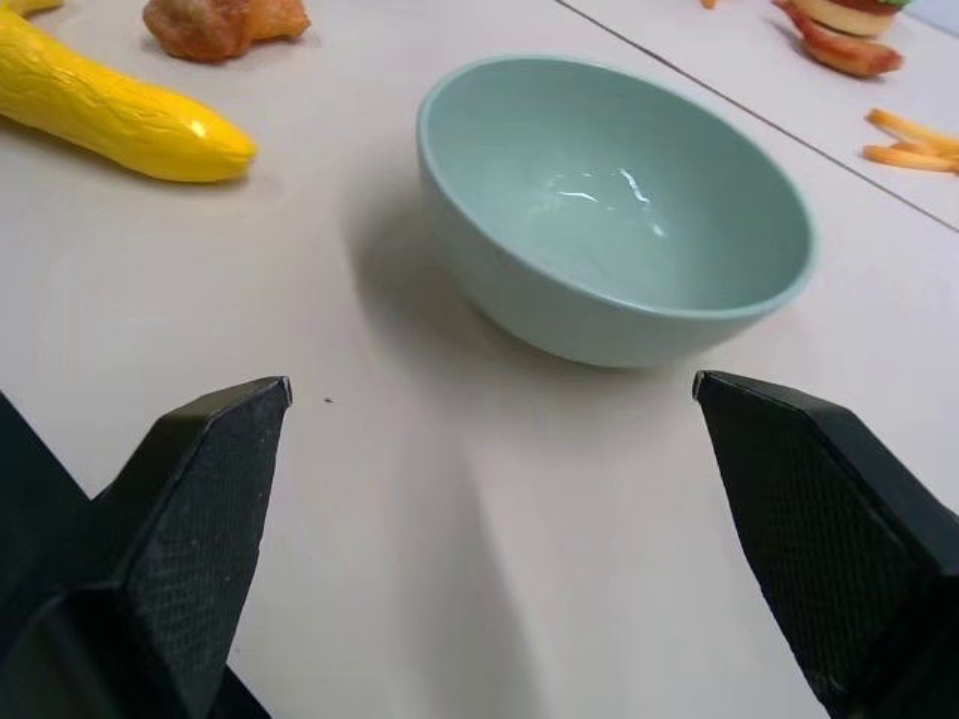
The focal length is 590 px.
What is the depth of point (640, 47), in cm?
42.4
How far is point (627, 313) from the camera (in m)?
0.147
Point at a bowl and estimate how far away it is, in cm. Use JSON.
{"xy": [613, 202], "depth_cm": 24.6}
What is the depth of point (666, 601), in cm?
16.4
